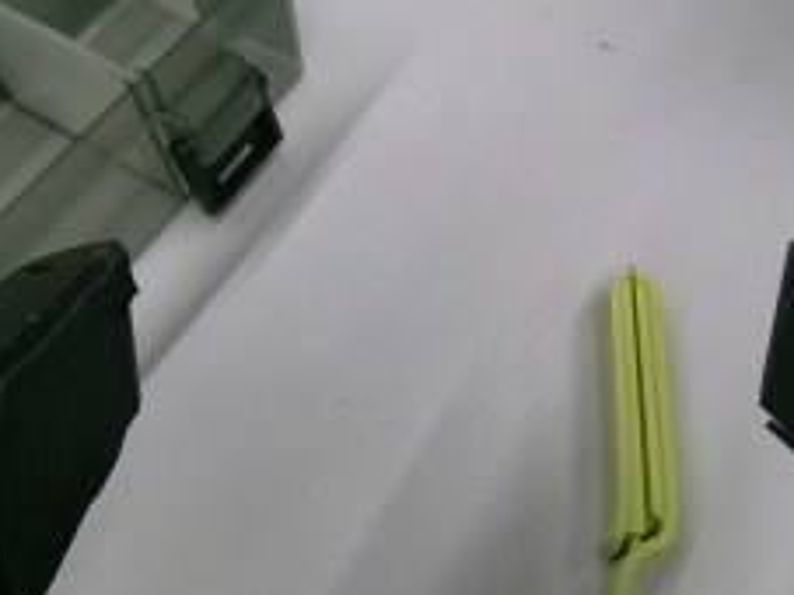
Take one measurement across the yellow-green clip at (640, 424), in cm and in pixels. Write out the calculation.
Physical size ≈ 5.8 cm
Edges: (640, 271), (640, 572)
Apparent size = 572 - 271 = 301 px
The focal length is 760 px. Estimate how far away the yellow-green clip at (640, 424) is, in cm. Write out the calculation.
Distance from the camera = focal length × physical size / apparent size = 760 × 5.8 / 301 = 14.6 cm
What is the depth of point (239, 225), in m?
0.178
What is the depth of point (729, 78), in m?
0.195
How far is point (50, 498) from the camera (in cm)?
7.4
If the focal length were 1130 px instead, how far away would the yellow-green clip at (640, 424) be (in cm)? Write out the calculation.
Distance from the camera = focal length × physical size / apparent size = 1130 × 5.8 / 301 = 21.8 cm
